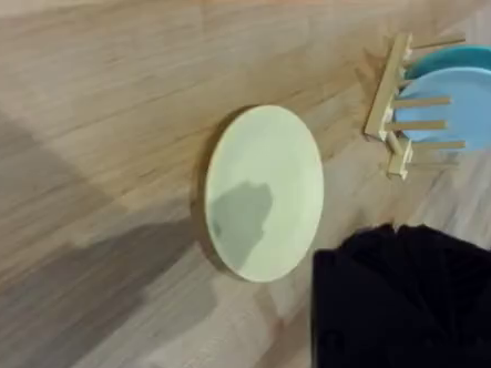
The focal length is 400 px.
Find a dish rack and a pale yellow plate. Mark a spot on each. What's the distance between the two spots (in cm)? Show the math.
Dish rack: at (397, 102), depth: about 37.5 cm
Pale yellow plate: at (265, 191), depth: about 26.2 cm
Difference across the image: about 14.1 cm
Depth difference = 37.5 - 26.2 = 11.3 cm
Distance = sqrt(difference across the image^2 + depth difference^2) = sqrt(14.1^2 + 11.3^2) = 18.1 cm
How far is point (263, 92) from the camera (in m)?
0.261
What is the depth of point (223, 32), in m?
0.230
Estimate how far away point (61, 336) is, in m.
0.170
